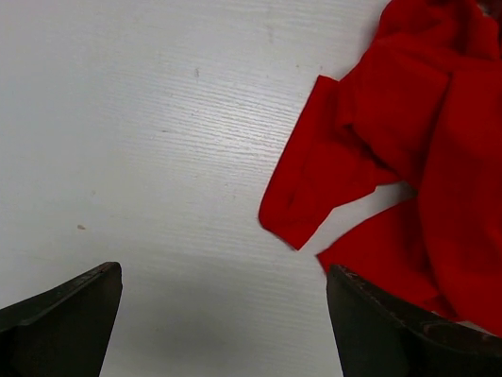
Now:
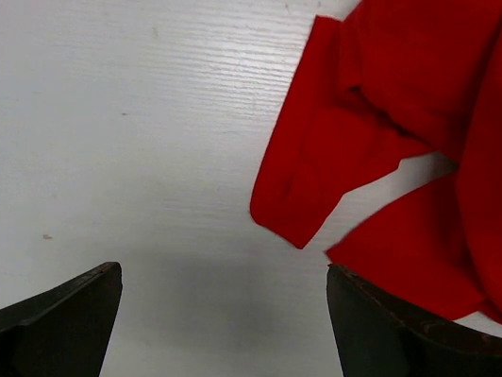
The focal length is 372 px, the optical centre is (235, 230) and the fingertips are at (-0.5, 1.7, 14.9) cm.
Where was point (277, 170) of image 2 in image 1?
[283, 185]
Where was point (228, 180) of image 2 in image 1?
[243, 191]
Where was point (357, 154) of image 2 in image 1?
[344, 177]
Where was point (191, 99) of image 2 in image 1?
[219, 125]
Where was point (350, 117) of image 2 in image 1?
[341, 149]
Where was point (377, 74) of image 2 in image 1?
[365, 116]
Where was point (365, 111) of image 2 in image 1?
[352, 145]
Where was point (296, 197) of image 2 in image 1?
[297, 207]
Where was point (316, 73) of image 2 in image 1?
[317, 115]
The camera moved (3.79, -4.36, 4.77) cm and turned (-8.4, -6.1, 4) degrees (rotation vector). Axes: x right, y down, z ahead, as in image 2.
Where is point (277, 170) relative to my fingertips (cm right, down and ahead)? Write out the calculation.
In image 1: (283, 185)
Lens distortion: small
Corrected for the turn = (283, 185) rotated by (8.4, 6.1, -4) degrees = (321, 122)
Shift in y = 122 - 170 = -48 px
Pixels from centre = 122 - 230 = -108 px
Depth = (focal length · move down - pixels from centre · move ahead) / shift = (372 · (-4.36) - (-108) · 4.77) / (-48) = (-1621.92 - (-515.16)) / (-48) = -1106.76 / (-48) = 23.1 cm
Right of the camera = (x - centre x) · depth / focal length = (277 - 235) · 23.1 / 372 = 2.6 cm
Down from the camera = (y - centre y) · depth / focal length = (170 - 230) · 23.1 / 372 = -3.7 cm
From the fingertips = (right, down, depth) - fingertips = (2.6, -3.7, 23.1) - (-0.5, 1.7, 14.9) = (3.1, -5.4, 8.2) cm
Between the fingers? no
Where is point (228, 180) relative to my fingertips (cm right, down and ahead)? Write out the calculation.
In image 1: (243, 191)
Lens distortion: small
Corrected for the turn = (243, 191) rotated by (8.4, 6.1, -4) degrees = (279, 132)
Shift in x = 279 - 228 = 51 px
Pixels from centre = 279 - 235 = 44 px
Depth = (focal length · move right - pixels from centre · move ahead) / shift = (372 · 3.79 - 44 · 4.77) / 51 = (1409.88 - 209.88) / 51 = 1200 / 51 = 23.5 cm
Right of the camera = (x - centre x) · depth / focal length = (228 - 235) · 23.5 / 372 = -0.4 cm
Down from the camera = (y - centre y) · depth / focal length = (180 - 230) · 23.5 / 372 = -3.2 cm
From the fingertips = (right, down, depth) - fingertips = (-0.4, -3.2, 23.5) - (-0.5, 1.7, 14.9) = (0.1, -4.9, 8.6) cm
Between the fingers? no
